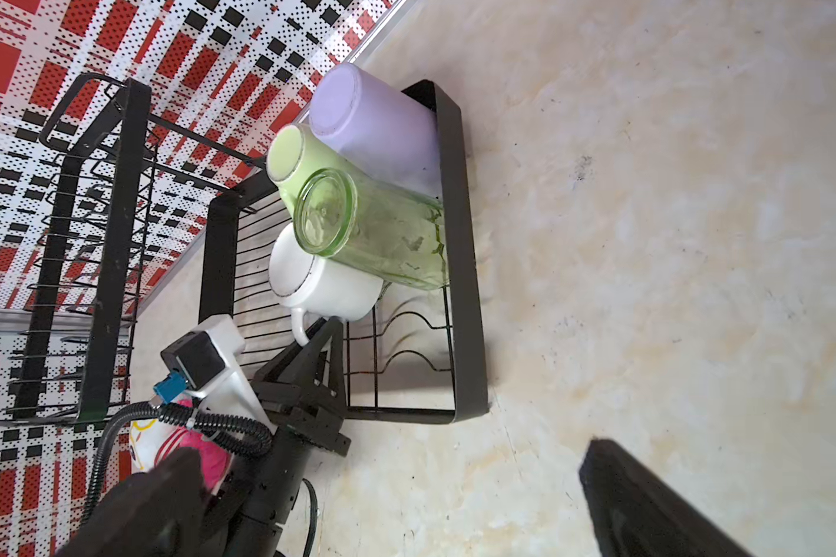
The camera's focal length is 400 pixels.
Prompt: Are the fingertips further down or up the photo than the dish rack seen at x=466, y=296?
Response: down

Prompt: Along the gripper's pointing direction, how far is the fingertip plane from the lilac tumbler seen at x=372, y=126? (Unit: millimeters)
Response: 256 millimeters

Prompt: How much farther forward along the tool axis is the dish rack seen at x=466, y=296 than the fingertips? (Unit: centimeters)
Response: 22.6 centimeters

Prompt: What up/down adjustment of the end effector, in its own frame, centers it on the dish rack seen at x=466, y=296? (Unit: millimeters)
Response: down: 95 millimeters

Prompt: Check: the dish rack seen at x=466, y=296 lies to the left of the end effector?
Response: no

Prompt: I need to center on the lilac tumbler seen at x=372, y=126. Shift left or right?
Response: left

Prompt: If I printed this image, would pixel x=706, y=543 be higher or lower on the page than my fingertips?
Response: lower

